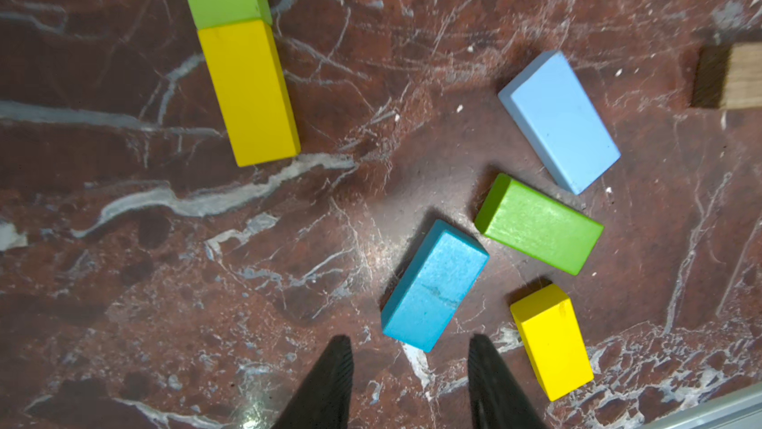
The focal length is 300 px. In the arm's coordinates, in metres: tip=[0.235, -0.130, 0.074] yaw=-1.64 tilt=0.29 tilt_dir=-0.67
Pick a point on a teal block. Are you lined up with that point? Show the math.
Teal block: at (434, 285)
Where the gripper would land: (390, 252)
Gap right in the picture: about 0.020 m
Gap up in the picture: about -0.011 m
Picture right, in the arm's axes = (cos(yaw), sin(yaw)) = (cos(-1.64), sin(-1.64)) = (-0.069, -0.998)
Picture up, in the arm's axes = (-sin(yaw), cos(yaw)) = (0.998, -0.069)
Move = gap right * picture right + gap up * picture up = 0.020 * (-0.069, -0.998) + (-0.011) * (0.998, -0.069) = (-0.012, -0.019) m
Goal = tip + move = (0.235, -0.130) + (-0.012, -0.019) = (0.223, -0.149) m
Distance to move = sqrt((-0.012)^2 + (-0.019)^2) = 0.022 m
Lined up (within 0.02 m)? 0.022 >= 0.02, so no
